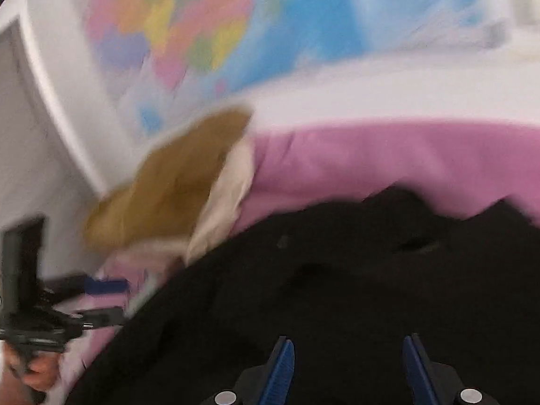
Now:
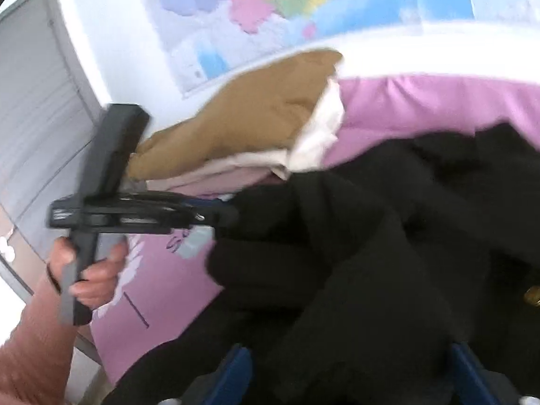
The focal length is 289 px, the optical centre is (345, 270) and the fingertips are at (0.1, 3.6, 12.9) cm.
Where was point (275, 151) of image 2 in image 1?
[180, 236]
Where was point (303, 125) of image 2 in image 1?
[204, 205]
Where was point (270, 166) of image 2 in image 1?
[178, 252]
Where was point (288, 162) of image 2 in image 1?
[189, 249]
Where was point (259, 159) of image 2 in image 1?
[168, 245]
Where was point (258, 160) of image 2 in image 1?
[168, 246]
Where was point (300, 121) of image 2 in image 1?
[201, 201]
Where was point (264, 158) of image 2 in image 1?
[171, 244]
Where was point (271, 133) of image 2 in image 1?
[175, 217]
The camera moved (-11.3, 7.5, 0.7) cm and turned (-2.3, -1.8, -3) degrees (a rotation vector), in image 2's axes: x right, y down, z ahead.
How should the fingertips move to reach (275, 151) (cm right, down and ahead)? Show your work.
In image 1: (180, 236)
Lens distortion: too large to triangulate
Depth by eye ~ 28.5 cm
Right of the camera ~ -7.5 cm
Down from the camera ~ -12.9 cm
Offset = (right, down, depth) - fingertips = (-7.5, -12.9, 28.5) - (0.1, 3.6, 12.9) = (-7.6, -16.5, 15.6) cm
Would closing now pinch that exact spot? no
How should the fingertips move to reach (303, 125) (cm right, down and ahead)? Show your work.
In image 1: (204, 205)
Lens distortion: too large to triangulate
Depth by eye ~ 28.2 cm
Right of the camera ~ -4.6 cm
Down from the camera ~ -15.7 cm
Offset = (right, down, depth) - fingertips = (-4.6, -15.7, 28.2) - (0.1, 3.6, 12.9) = (-4.7, -19.3, 15.3) cm
Would closing now pinch that exact spot? no
